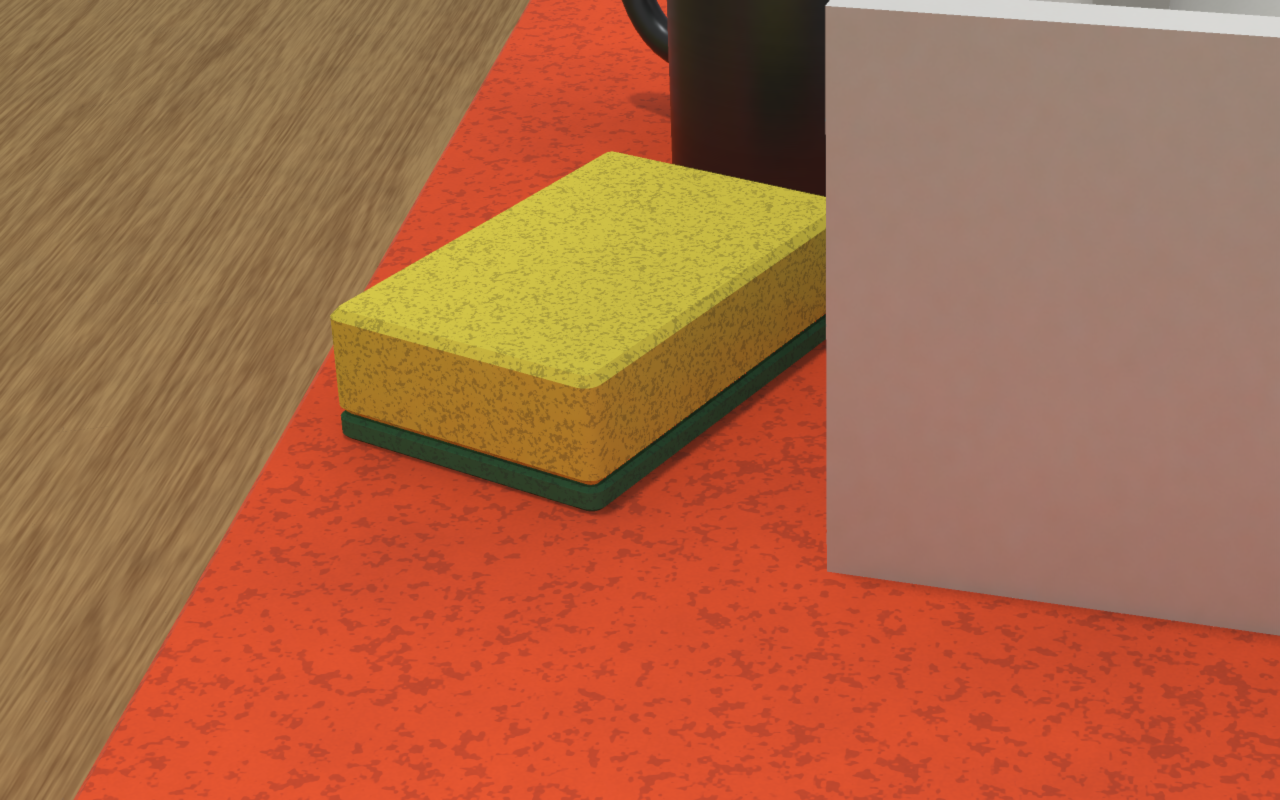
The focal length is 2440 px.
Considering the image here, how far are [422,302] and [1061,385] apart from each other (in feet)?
0.51

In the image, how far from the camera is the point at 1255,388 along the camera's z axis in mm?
450

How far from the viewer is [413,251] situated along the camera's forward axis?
25.63 inches

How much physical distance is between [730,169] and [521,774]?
26.7 centimetres

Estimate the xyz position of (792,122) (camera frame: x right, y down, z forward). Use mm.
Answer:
(41, -74, 656)

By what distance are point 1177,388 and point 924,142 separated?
2.60 inches

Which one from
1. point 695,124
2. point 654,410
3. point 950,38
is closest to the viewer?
point 950,38

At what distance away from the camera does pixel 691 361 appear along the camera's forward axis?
540 millimetres

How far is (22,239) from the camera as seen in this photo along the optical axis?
96.86 inches

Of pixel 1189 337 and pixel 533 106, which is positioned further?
pixel 533 106

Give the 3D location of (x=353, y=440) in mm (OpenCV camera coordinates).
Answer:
(-65, 9, 557)

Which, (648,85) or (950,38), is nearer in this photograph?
(950,38)

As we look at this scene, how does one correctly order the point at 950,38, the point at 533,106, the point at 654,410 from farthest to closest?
the point at 533,106, the point at 654,410, the point at 950,38

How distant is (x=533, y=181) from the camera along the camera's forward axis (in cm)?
69.2

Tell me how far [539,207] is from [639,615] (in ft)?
0.46

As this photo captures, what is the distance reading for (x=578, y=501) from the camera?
20.59 inches

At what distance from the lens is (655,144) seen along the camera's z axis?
71.4 cm

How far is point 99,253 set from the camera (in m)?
2.42

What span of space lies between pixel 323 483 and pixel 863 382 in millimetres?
132

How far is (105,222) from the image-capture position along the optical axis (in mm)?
2491

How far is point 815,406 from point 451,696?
137mm

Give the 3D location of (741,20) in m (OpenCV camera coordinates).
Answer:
(0.027, -0.101, 0.647)
